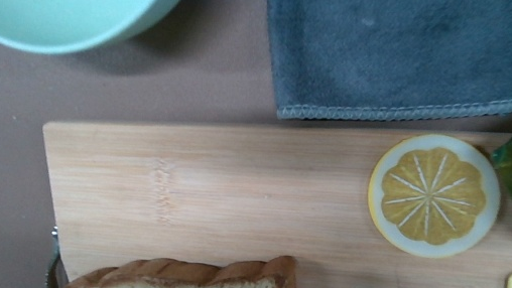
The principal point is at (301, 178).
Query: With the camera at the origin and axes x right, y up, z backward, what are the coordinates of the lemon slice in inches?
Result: (2.4, -0.3, -7.0)
